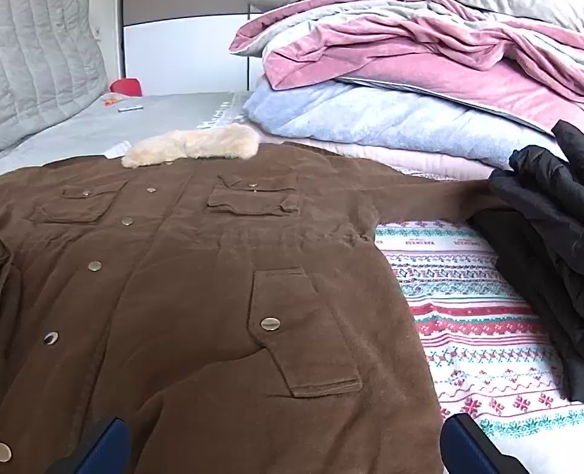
Camera-to-point at (470, 370) range? Report lengths in mm. Number only.
Answer:
278
Report the point-to-point distance between the point at (99, 338) and the point at (448, 244). Report lengths in mm. Number only.
Answer:
426
Say whether the point at (448, 244) sits closer to the lens than the point at (75, 46) does. Reply YES or NO.
Answer:
YES.
At what distance from the camera does the point at (432, 170) appear? Report lengths in mm. Number only.
Answer:
677
Pick the nearer of the point at (99, 338) and the point at (65, 32).
Answer:
point at (99, 338)
